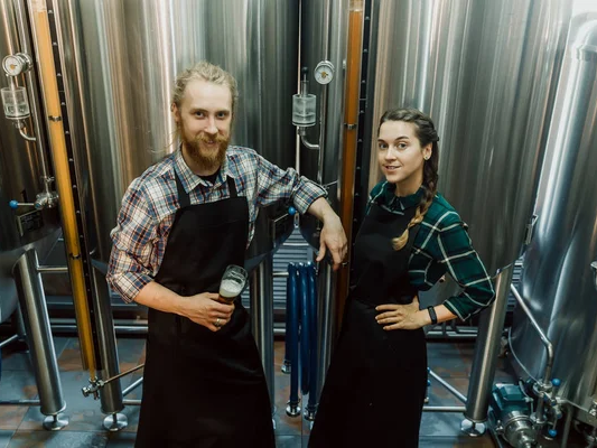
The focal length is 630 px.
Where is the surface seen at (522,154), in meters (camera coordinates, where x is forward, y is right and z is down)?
(2.08, 0.74, -0.23)

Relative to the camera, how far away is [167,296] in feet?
5.81

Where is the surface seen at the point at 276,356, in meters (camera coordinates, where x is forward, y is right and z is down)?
(3.45, -0.12, 0.73)

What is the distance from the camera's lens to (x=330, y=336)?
2425 mm

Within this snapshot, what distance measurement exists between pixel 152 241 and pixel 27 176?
2.86 ft

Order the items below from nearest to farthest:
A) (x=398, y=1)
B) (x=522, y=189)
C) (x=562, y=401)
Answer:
(x=398, y=1)
(x=522, y=189)
(x=562, y=401)

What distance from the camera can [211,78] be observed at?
173 cm

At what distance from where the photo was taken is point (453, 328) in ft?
11.5

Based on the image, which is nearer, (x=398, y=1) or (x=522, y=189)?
(x=398, y=1)

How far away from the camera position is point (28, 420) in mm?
2947

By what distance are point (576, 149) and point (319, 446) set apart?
147 cm

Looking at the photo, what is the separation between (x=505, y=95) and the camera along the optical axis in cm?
195

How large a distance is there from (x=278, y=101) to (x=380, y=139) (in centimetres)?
56

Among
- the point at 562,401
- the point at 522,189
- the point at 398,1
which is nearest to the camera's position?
the point at 398,1

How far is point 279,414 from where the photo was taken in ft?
9.88

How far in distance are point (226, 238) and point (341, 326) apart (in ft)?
1.95

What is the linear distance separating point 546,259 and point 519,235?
0.48 meters

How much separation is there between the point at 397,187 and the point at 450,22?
50 cm

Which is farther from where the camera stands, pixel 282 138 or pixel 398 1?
pixel 282 138

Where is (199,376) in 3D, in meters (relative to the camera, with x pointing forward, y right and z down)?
(2.00, -0.31, 0.49)

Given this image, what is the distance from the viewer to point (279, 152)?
228 cm

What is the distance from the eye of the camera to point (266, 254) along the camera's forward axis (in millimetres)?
2386
